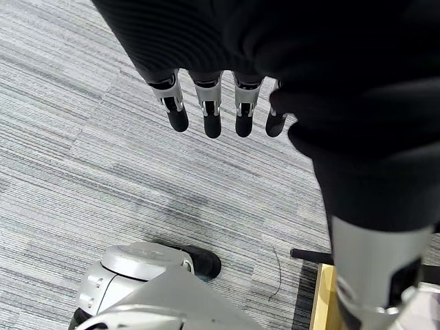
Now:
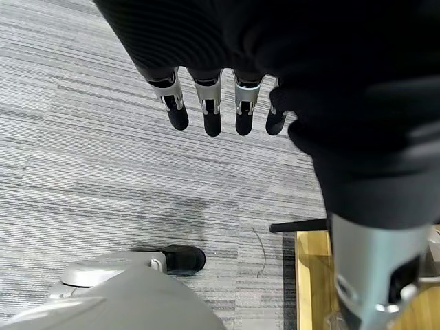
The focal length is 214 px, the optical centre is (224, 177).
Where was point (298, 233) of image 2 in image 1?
[324, 266]
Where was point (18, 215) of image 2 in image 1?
[57, 183]
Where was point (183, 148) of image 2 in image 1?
[221, 152]
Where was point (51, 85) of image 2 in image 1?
[114, 69]
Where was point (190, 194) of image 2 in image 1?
[218, 199]
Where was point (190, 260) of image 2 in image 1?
[206, 265]
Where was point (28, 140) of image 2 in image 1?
[83, 115]
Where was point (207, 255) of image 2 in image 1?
[223, 264]
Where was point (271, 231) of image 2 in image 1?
[292, 256]
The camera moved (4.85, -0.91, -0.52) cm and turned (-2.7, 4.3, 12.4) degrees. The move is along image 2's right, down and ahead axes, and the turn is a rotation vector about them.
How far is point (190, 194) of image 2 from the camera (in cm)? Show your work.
In image 1: (218, 199)
Lens distortion: small
Without the rotation = (218, 199) rotated by (2.7, -4.3, -12.4) degrees = (206, 192)
Parallax in x = 206 - 190 = 16 px
Pixels from centre = 206 - 224 = -18 px
Depth = (focal length * move right - pixels from centre * move ahead) / parallax = (214 * 4.85 - (-18) * (-0.52)) / 16 = (1037.9 - 9.36) / 16 = 1028.54 / 16 = 64.3 cm
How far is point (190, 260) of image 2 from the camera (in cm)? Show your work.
In image 1: (206, 265)
Lens distortion: small
Without the rotation = (206, 265) rotated by (2.7, -4.3, -12.4) degrees = (208, 257)
Parallax in x = 208 - 190 = 18 px
Pixels from centre = 208 - 224 = -16 px
Depth = (focal length * move right - pixels from centre * move ahead) / parallax = (214 * 4.85 - (-16) * (-0.52)) / 18 = (1037.9 - 8.32) / 18 = 1029.58 / 18 = 57.2 cm
